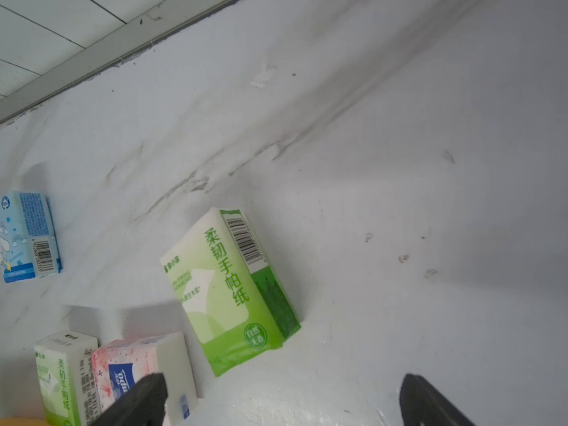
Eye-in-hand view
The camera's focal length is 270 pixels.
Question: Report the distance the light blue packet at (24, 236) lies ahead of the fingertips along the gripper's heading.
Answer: 144mm

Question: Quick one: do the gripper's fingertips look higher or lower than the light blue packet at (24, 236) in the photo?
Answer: lower

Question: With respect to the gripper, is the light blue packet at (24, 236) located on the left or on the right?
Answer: left

